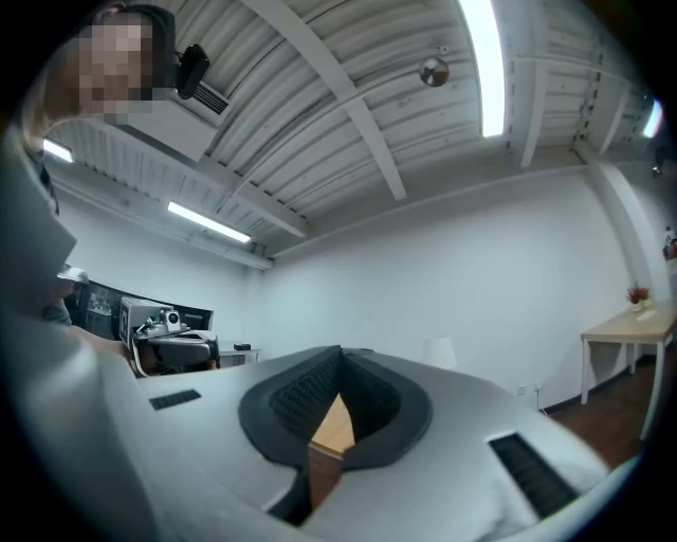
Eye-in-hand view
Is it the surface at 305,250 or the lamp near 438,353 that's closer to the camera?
lamp near 438,353
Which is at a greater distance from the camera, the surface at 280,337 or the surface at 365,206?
surface at 280,337
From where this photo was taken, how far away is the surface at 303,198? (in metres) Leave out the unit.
2.12
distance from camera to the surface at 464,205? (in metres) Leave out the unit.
1.43
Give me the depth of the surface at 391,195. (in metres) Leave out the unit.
1.85
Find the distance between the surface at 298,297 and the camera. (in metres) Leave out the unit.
2.45
